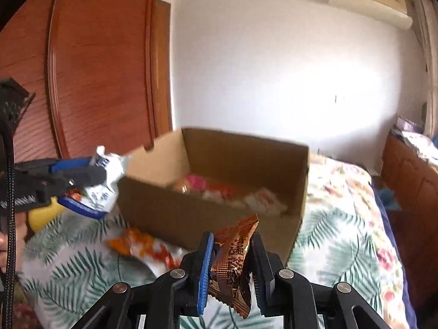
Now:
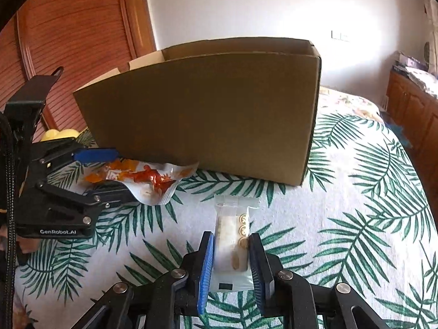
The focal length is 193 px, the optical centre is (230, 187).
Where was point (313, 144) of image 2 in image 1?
[295, 245]
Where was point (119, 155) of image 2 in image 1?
[140, 229]
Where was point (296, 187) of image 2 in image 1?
hidden
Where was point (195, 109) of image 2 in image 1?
[213, 230]
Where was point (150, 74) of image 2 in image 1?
[184, 200]
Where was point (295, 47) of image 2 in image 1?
[295, 153]
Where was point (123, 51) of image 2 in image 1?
[140, 96]
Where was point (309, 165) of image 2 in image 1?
[288, 264]
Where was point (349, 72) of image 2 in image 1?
[347, 137]
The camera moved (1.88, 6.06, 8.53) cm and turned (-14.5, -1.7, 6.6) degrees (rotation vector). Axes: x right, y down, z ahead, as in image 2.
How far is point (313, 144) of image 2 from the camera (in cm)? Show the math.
Same point in image 1: (295, 245)
Lens distortion: too large to triangulate
Estimated depth ≈ 22.5 cm
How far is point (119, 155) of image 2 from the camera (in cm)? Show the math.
Same point in image 1: (140, 229)
Lens distortion: too large to triangulate
Estimated depth ≈ 24.6 cm
